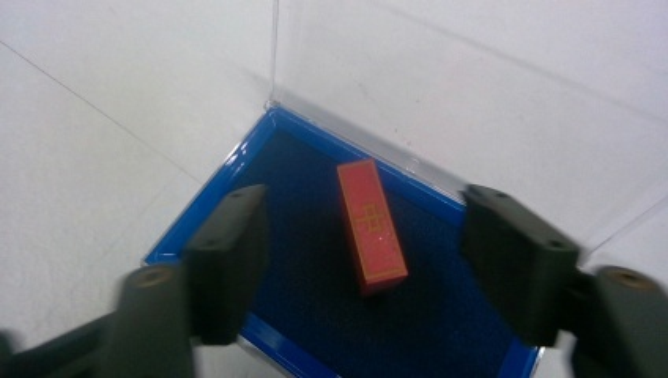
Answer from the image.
<question>am i right that the spot at pixel 296,38 is further from camera than the spot at pixel 276,194
Yes or no?</question>
<answer>Yes</answer>
<question>What's the z-distance of the spot at pixel 556,259 from the camera? Tell me briefly.</question>
<answer>Maybe 6.3 centimeters.</answer>
<question>From the viewpoint of this shot, is the blue-lined box near 237,169 under 20 centimeters away? Yes or no?</question>
<answer>Yes</answer>
<question>What's nearer the camera in this picture, the spot at pixel 566,277 or the spot at pixel 374,18? Answer in a sentence.</question>
<answer>It's the spot at pixel 566,277.</answer>
<question>From the camera, how far is the spot at pixel 106,172? Tell me briefly.</question>
<answer>About 16.2 centimeters.</answer>
<question>i need the depth for the spot at pixel 526,172
Tell me briefly.</question>
<answer>Around 15.3 centimeters.</answer>
